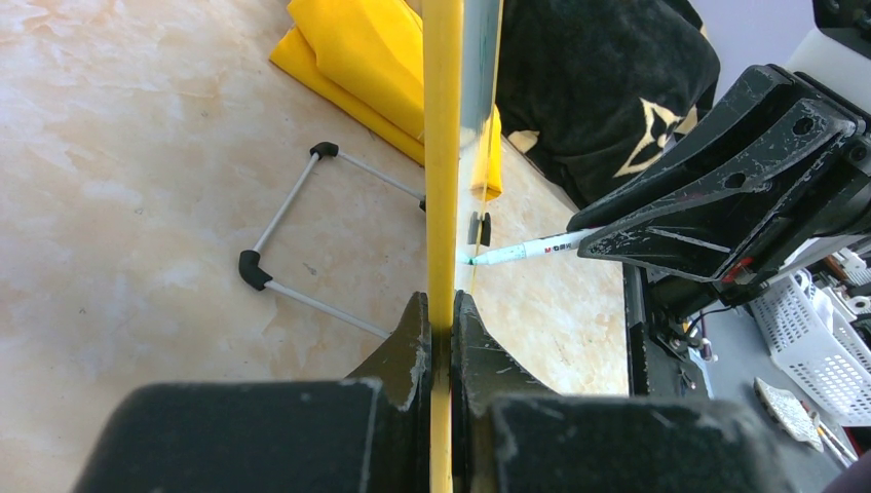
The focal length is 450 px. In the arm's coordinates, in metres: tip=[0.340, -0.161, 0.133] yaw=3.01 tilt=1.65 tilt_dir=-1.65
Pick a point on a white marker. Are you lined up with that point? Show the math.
White marker: pixel (555, 243)
Going straight down, the gripper lands at: (305, 435)
Gap right in the picture ≈ 0.078 m
Gap up in the picture ≈ 0.082 m
Picture right, in the arm's axes = (cos(yaw), sin(yaw)) = (cos(3.01), sin(3.01)) = (-0.991, 0.131)
Picture up, in the arm's axes = (-sin(yaw), cos(yaw)) = (-0.131, -0.991)
Move = gap right × picture right + gap up × picture up = 0.078 × (-0.991, 0.131) + 0.082 × (-0.131, -0.991) = (-0.088, -0.071) m
Target = tip + move = (0.340, -0.161) + (-0.088, -0.071) = (0.252, -0.232) m
Distance to move = √((-0.088)² + (-0.071)²) = 0.113 m
Lined up (within 0.02 m)? 0.113 ≥ 0.02, so no
